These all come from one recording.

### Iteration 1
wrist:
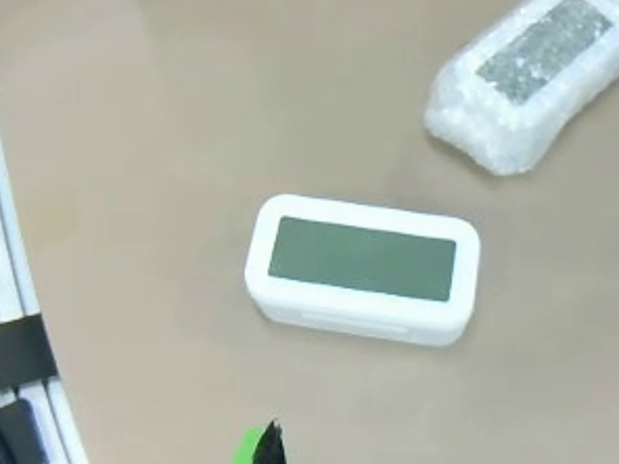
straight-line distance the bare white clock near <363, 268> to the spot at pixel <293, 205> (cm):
5.9

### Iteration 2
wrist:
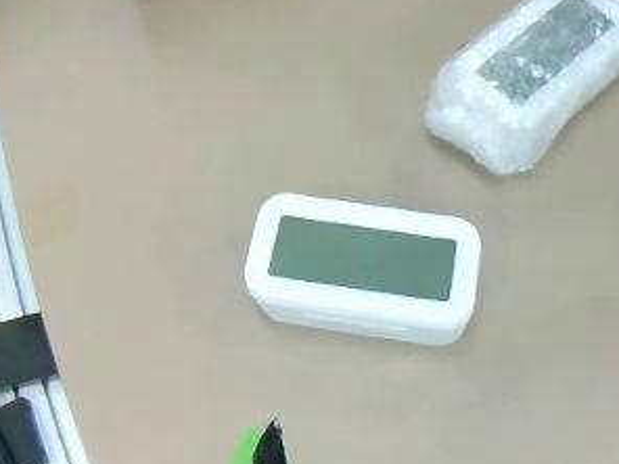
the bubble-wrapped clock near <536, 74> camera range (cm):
48.0
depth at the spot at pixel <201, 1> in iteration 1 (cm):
60.0

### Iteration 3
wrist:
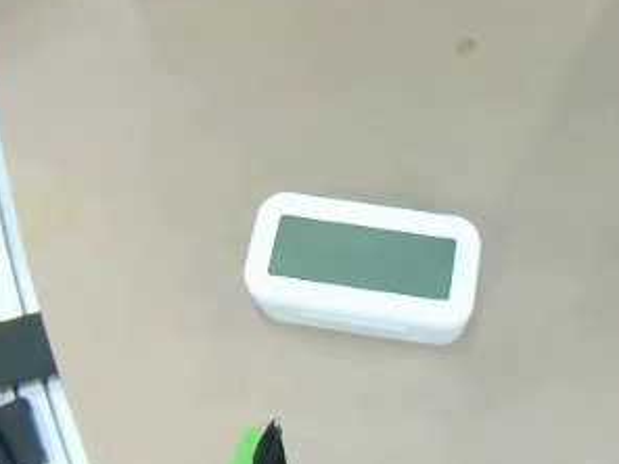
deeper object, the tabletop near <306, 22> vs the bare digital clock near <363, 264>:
tabletop
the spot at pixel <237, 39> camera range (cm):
57.7
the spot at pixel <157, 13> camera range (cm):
59.7

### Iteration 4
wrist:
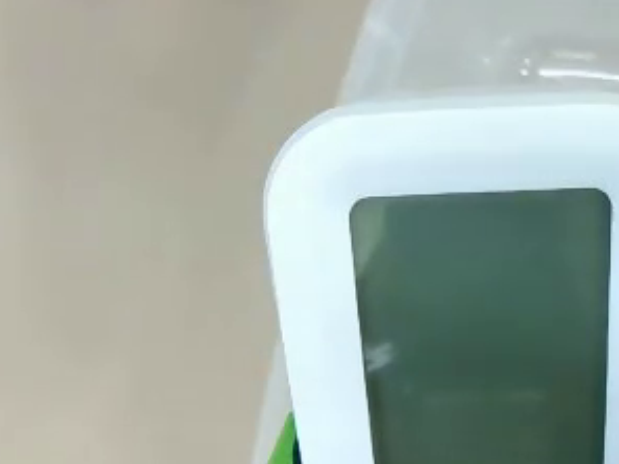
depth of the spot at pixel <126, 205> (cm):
37.5
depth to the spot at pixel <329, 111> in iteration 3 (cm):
54.3
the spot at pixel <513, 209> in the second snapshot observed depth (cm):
49.8
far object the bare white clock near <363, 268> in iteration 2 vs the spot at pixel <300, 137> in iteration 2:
spot at pixel <300, 137> in iteration 2
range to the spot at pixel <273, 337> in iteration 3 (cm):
48.0
